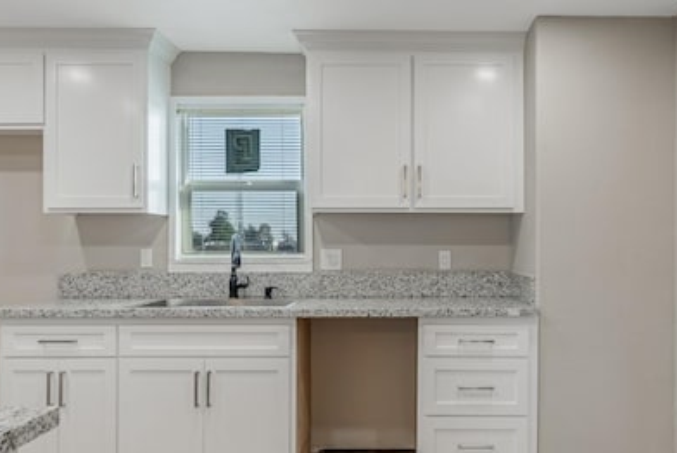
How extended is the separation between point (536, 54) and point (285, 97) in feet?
4.97

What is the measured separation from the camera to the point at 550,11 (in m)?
2.99

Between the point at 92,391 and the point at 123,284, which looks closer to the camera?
the point at 92,391

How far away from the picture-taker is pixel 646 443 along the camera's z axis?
2907 millimetres

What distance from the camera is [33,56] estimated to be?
11.5ft

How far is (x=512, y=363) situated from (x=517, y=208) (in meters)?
0.85

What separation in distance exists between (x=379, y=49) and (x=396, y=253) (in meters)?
1.16

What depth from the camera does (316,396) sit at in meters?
3.71

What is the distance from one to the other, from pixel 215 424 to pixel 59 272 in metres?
1.47

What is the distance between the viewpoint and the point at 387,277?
364 centimetres

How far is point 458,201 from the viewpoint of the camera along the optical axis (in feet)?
11.0

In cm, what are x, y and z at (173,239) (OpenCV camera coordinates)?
(-97, 8, 382)

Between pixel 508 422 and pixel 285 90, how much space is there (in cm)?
230

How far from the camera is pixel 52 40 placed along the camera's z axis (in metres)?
3.49

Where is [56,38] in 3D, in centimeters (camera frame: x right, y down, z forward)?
(-149, -99, 349)

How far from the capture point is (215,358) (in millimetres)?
3088

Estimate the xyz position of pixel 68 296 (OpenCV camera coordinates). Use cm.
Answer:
(-158, 42, 381)

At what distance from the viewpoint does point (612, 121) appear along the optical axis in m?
2.98

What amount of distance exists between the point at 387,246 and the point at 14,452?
8.93 feet

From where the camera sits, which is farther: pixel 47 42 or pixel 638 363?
pixel 47 42

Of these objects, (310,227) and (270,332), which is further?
(310,227)
